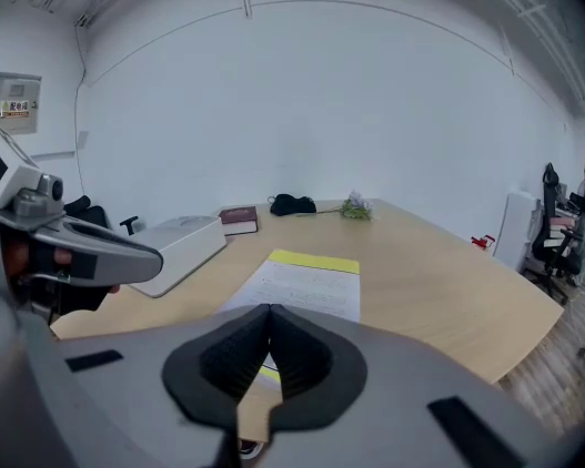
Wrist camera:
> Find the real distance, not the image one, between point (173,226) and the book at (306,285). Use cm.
around 37.2 centimeters
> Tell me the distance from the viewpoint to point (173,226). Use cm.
around 38.4 centimeters
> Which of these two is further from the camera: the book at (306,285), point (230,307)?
the book at (306,285)
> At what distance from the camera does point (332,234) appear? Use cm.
around 52.1 centimeters
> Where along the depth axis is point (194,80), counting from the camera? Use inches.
around 27.9 inches
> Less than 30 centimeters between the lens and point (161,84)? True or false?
false
